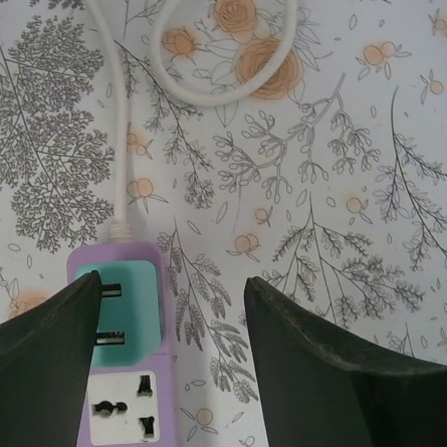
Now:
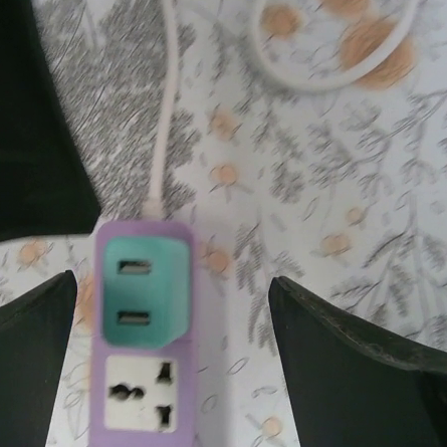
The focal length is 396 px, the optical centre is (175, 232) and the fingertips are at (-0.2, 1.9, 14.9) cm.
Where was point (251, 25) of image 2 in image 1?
[154, 48]
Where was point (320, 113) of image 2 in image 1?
[223, 124]
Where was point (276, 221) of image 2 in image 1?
[192, 226]
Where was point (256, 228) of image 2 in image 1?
[174, 234]
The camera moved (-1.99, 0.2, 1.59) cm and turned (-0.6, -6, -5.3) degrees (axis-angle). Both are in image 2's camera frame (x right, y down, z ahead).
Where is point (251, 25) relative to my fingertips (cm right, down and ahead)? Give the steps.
In image 1: (154, 48)
Lens distortion: small
Corrected for the turn = (154, 48) rotated by (0.6, 6, 5.3) degrees = (213, 43)
Parallax in x = 213 - 251 = -38 px
Pixels from centre = 213 - 175 = 38 px
Depth = (focal length × move right - pixels from centre × move ahead) / parallax = (396 × (-1.99) - 38 × 1.59) / (-38) = (-788.04 - 60.42) / (-38) = -848.46 / (-38) = 22.3 cm
Right of the camera = (x - centre x) × depth / focal length = (251 - 175) × 22.3 / 396 = 4.3 cm
Down from the camera = (y - centre y) × depth / focal length = (25 - 232) × 22.3 / 396 = -11.7 cm
From the fingertips = (right, down, depth) - fingertips = (4.3, -11.7, 22.3) - (-0.2, 1.9, 14.9) = (4.5, -13.6, 7.4) cm
Is that point where the fingertips would close? no
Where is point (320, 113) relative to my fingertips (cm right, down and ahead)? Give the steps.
In image 1: (223, 124)
Lens distortion: small
Corrected for the turn = (223, 124) rotated by (0.6, 6, 5.3) degrees = (276, 124)
Parallax in x = 276 - 320 = -44 px
Pixels from centre = 276 - 175 = 101 px
Depth = (focal length × move right - pixels from centre × move ahead) / parallax = (396 × (-1.99) - 101 × 1.59) / (-44) = (-788.04 - 160.59) / (-44) = -948.63 / (-44) = 21.6 cm
Right of the camera = (x - centre x) × depth / focal length = (320 - 175) × 21.6 / 396 = 7.9 cm
Down from the camera = (y - centre y) × depth / focal length = (113 - 232) × 21.6 / 396 = -6.5 cm
From the fingertips = (right, down, depth) - fingertips = (7.9, -6.5, 21.6) - (-0.2, 1.9, 14.9) = (8.1, -8.4, 6.7) cm
Is that point where the fingertips would close? no
